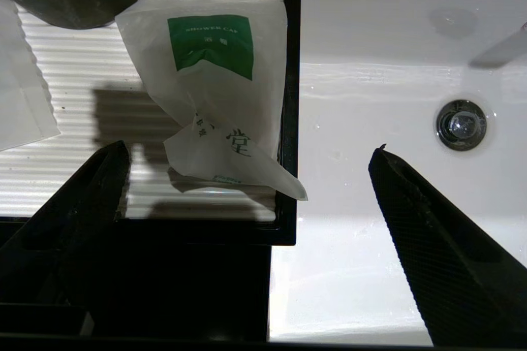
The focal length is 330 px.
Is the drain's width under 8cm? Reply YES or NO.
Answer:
YES.
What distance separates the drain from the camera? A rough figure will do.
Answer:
~37cm.
